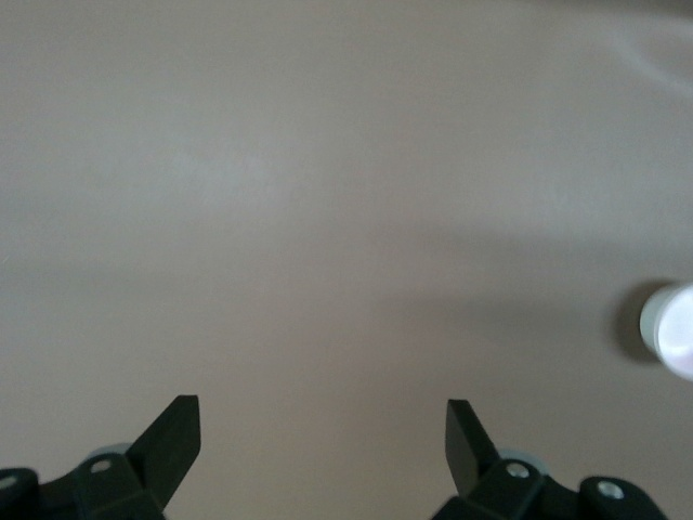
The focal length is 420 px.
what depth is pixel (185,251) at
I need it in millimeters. 552mm.
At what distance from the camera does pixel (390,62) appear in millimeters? 521mm.
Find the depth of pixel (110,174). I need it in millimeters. 541mm.
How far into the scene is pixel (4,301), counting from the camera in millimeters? 563mm.
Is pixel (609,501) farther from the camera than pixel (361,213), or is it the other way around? Pixel (361,213).
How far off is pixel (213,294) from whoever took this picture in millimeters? 559mm.
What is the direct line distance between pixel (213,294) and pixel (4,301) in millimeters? 286mm.
